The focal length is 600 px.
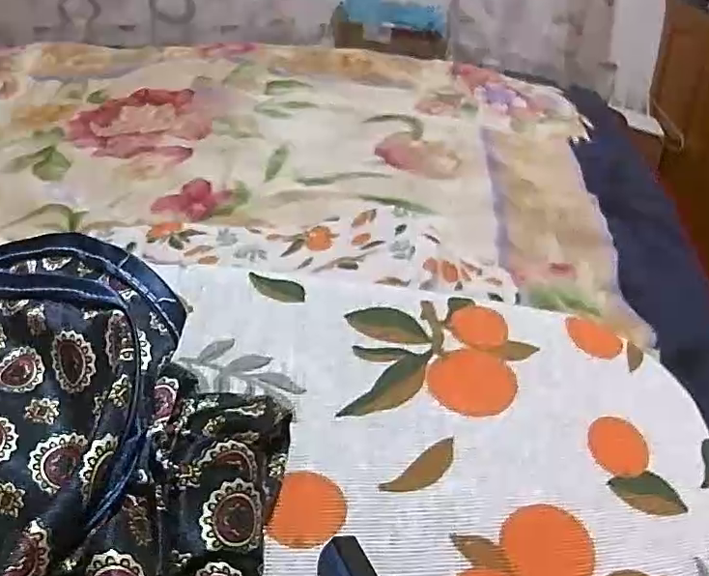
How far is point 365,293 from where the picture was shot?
19.5 centimetres

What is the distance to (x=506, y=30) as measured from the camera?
169.9 cm

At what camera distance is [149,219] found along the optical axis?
2.226 ft

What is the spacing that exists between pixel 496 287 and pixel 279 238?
0.751ft

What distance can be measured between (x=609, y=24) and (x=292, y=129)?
52.15 inches

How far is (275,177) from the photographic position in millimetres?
783

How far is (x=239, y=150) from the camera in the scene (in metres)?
0.841

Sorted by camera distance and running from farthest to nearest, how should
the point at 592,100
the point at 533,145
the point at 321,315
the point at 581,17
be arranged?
the point at 581,17 > the point at 592,100 > the point at 533,145 > the point at 321,315

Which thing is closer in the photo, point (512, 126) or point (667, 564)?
point (667, 564)

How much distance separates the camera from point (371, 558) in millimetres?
128

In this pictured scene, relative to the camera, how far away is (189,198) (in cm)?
72.1

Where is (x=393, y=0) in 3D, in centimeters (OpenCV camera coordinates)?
(17.2, -87.2, 167.8)

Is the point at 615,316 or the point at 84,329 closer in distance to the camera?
the point at 84,329

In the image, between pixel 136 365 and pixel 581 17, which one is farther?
pixel 581 17

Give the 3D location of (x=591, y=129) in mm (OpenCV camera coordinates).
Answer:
(463, -307, 1044)

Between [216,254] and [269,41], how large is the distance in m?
1.425

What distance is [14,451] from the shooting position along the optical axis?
126 mm

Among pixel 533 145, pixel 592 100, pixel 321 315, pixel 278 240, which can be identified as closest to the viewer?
pixel 321 315

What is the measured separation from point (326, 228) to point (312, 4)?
1.383m

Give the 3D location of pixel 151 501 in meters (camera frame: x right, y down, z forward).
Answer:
(-0.044, 0.047, 0.119)

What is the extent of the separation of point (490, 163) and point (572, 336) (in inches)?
28.66

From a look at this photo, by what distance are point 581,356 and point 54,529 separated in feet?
0.524

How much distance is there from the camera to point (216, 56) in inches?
44.35
